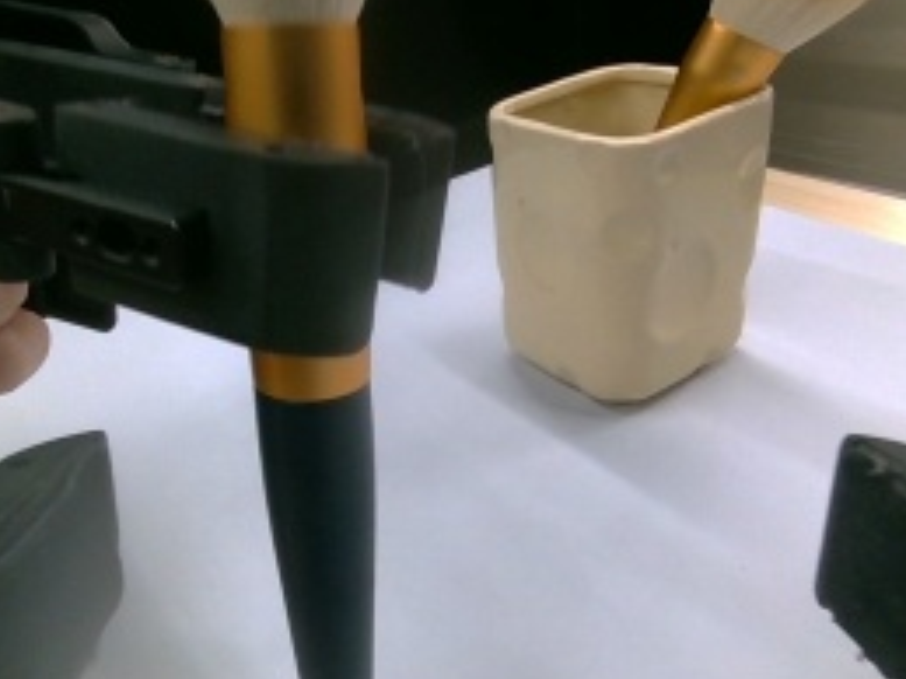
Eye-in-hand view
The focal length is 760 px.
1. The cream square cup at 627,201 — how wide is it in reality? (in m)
0.096m
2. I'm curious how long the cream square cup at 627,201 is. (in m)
0.138m
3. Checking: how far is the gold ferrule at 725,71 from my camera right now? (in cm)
25.5cm
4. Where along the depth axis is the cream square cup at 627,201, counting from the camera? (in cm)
24.8cm
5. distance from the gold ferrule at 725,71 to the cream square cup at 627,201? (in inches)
2.3in
